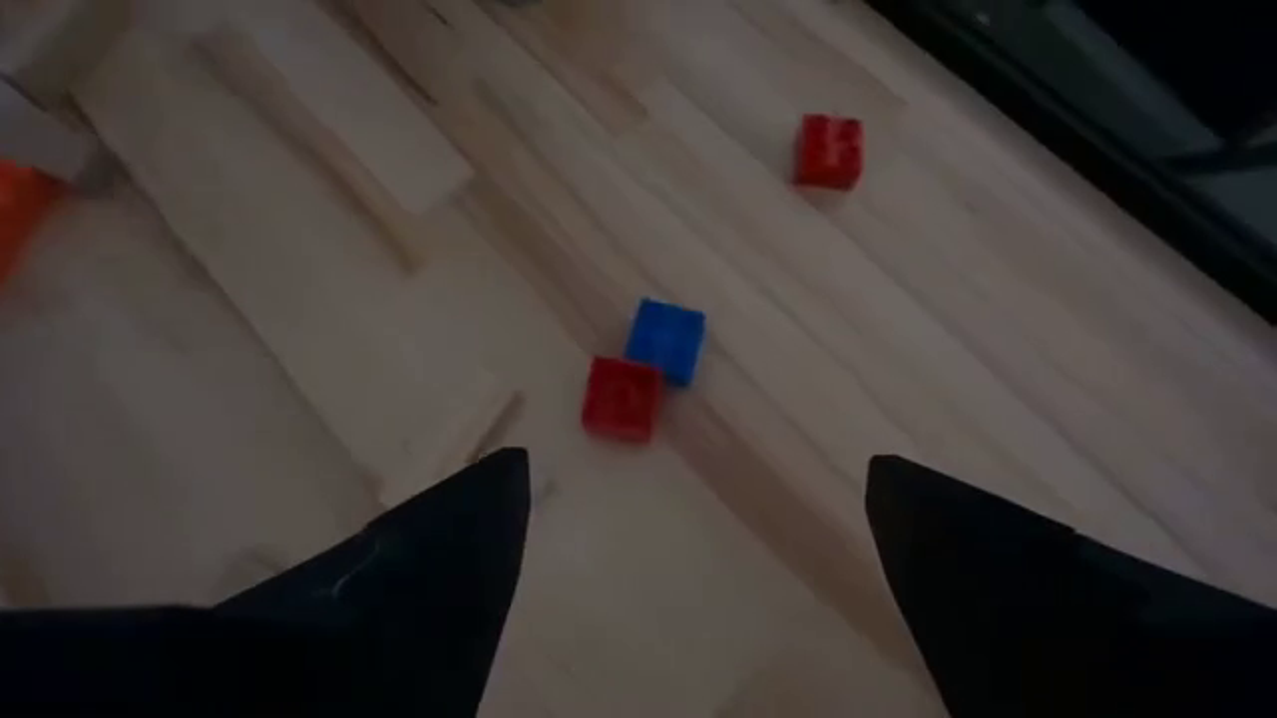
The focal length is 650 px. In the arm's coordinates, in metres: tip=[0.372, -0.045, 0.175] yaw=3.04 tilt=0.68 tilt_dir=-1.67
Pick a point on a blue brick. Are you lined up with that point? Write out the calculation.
Blue brick: pixel (669, 334)
Spot straight below the gripper: (669, 538)
Offset right in the image: about 0.001 m
Offset up in the image: about 0.090 m
Image right, in the arm's axes = (cos(yaw), sin(yaw)) = (cos(3.04), sin(3.04)) = (-0.995, 0.101)
Image up, in the arm's axes = (-sin(yaw), cos(yaw)) = (-0.101, -0.995)
Move = offset right * image right + offset up * image up = 0.001 * (-0.995, 0.101) + 0.090 * (-0.101, -0.995) = (-0.010, -0.089) m
Goal = tip + move = (0.372, -0.045) + (-0.010, -0.089) = (0.362, -0.134) m
Length of the move = sqrt((-0.010)^2 + (-0.089)^2) = 0.090 m
Lined up (within 0.02 m)? 0.090 >= 0.02, so no
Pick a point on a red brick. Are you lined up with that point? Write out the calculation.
Red brick: pixel (621, 395)
Spot straight below the gripper: (669, 538)
Offset right in the image: about -0.020 m
Offset up in the image: about 0.059 m
Image right, in the arm's axes = (cos(yaw), sin(yaw)) = (cos(3.04), sin(3.04)) = (-0.995, 0.101)
Image up, in the arm's axes = (-sin(yaw), cos(yaw)) = (-0.101, -0.995)
Move = offset right * image right + offset up * image up = -0.020 * (-0.995, 0.101) + 0.059 * (-0.101, -0.995) = (0.014, -0.061) m
Goal = tip + move = (0.372, -0.045) + (0.014, -0.061) = (0.386, -0.106) m
Length of the move = sqrt(0.014^2 + (-0.061)^2) = 0.063 m
Lined up (within 0.02 m)? 0.063 >= 0.02, so no
